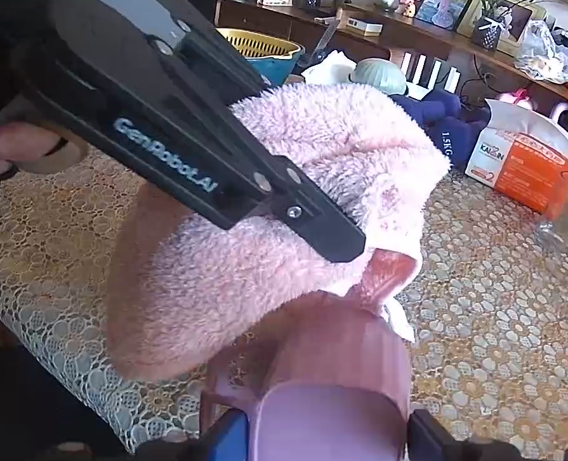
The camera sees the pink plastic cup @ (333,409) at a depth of 12.6 centimeters.
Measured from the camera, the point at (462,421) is 26.2 centimeters away.
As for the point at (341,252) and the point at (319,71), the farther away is the point at (319,71).
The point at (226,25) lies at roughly 253.8 centimeters from the camera.
